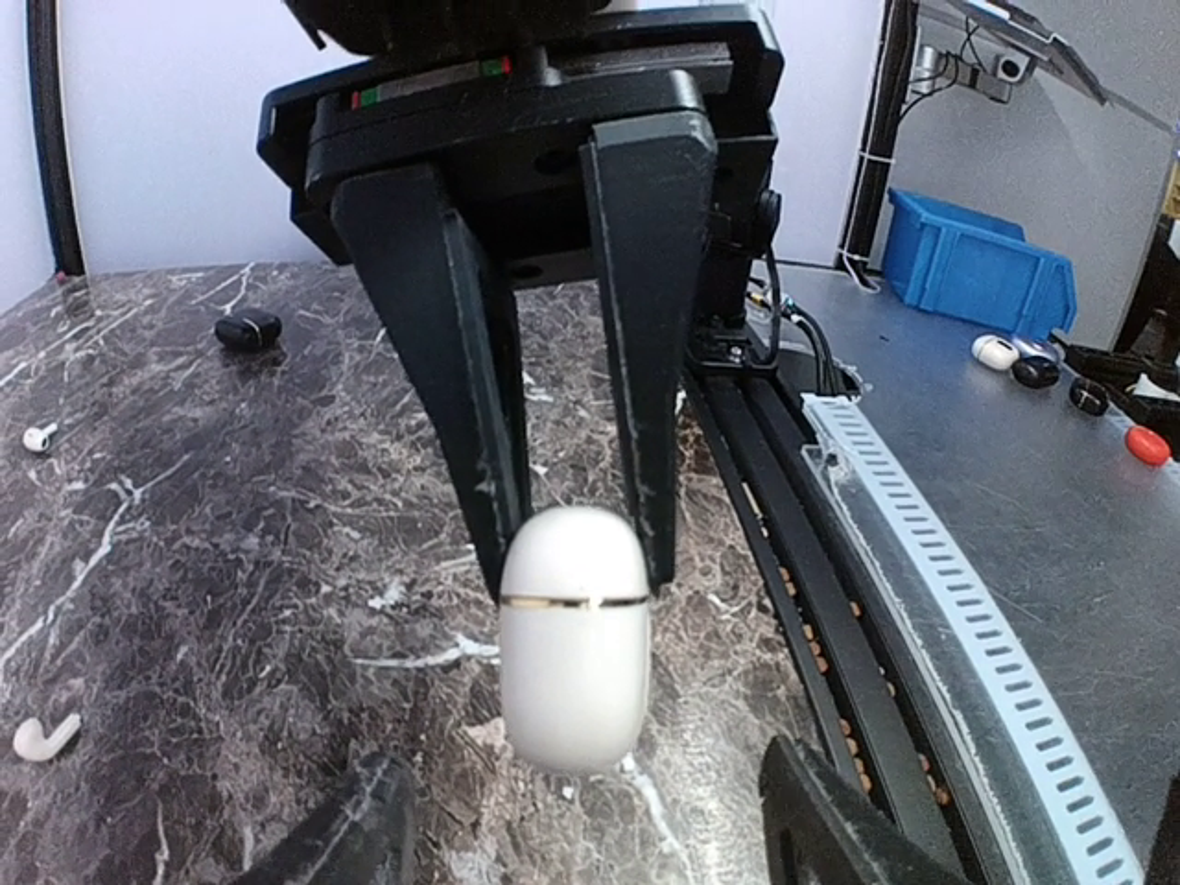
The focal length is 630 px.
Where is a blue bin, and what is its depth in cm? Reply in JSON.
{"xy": [961, 262], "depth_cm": 59.4}
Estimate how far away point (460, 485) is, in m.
0.104
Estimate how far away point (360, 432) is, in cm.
35.8
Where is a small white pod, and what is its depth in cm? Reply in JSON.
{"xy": [576, 622], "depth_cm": 8.4}
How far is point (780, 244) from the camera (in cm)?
72.2
